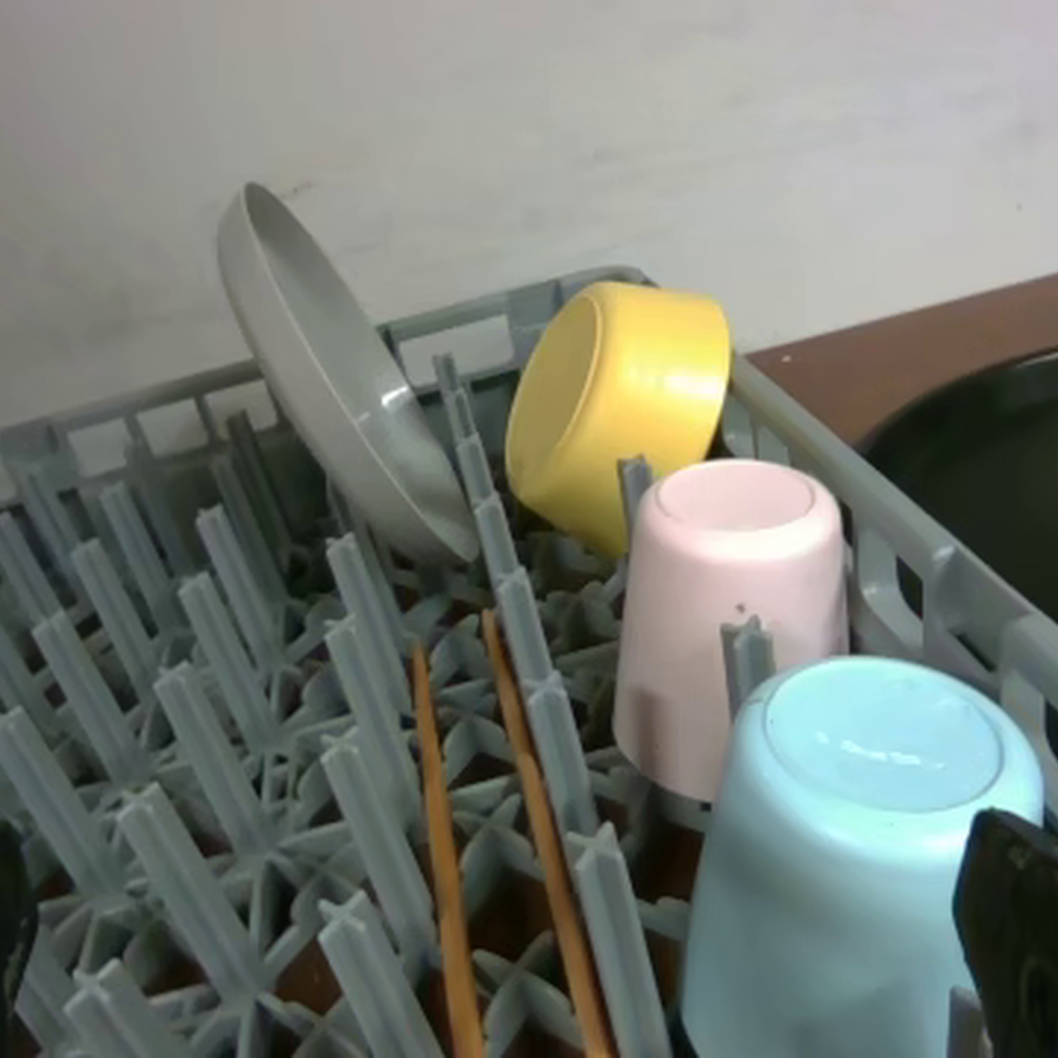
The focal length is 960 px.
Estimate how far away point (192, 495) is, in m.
0.475
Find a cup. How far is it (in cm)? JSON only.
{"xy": [874, 753], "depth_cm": 18.1}
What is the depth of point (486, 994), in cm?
25.2
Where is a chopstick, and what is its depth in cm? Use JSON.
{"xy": [451, 906], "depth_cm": 27.4}
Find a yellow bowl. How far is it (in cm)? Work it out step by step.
Location: (621, 395)
Edge pixels: (558, 524), (675, 290)
Apparent size = sqrt((675 - 558)**2 + (524 - 290)**2) = 262 px
Real size ~ 10.5 cm
Depth = focal length * real size / apparent size = 960 * 10.5 / 262 = 38.5 cm
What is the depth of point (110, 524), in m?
0.461
